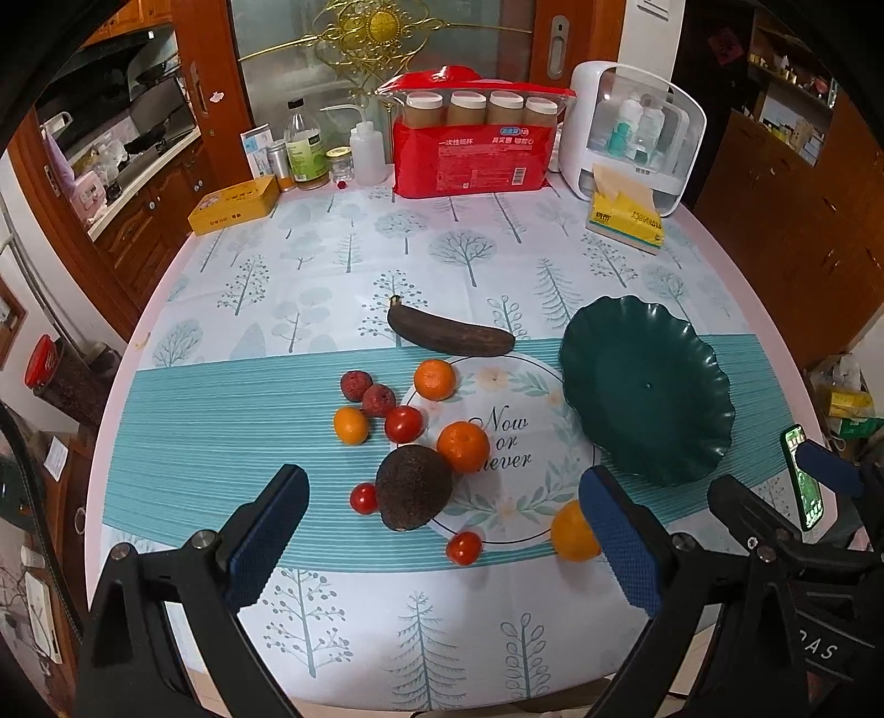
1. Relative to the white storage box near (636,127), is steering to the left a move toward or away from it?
away from
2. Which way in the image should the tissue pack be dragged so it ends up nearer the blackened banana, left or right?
left
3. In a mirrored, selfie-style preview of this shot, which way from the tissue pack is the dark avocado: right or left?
right
